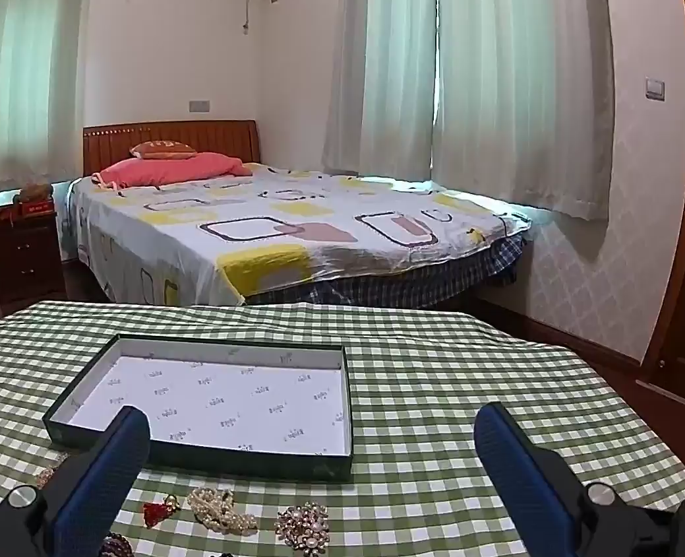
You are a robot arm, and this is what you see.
Estimate how far from the lens the surface at column 179, row 447 is. Answer in metres. Just the number.
0.33

Tell me which of the surface at column 138, row 401 and the surface at column 651, row 369 sits nearer to the lens.
surface at column 138, row 401

Work out how far the surface at column 68, row 245 is from the surface at column 148, row 52. Answer in metres. Just the number.
1.44

What's the range from the camera to the surface at column 467, row 198? Answer in metres. Just the number.
1.84

What's the as-the-crow-flies distance from the surface at column 138, row 401 to the surface at column 117, row 365? Answer in metres. Just the number.
0.10

Is the surface at column 117, row 365 or is the surface at column 68, row 245 the farther one from the camera?
surface at column 68, row 245

How far off is the surface at column 148, row 52 from whoever took this picture? Answer in metres. Just the number.
2.27

how far is the surface at column 179, row 447 from the surface at column 651, row 369 in real life
Answer in metres. Just the number.
1.81

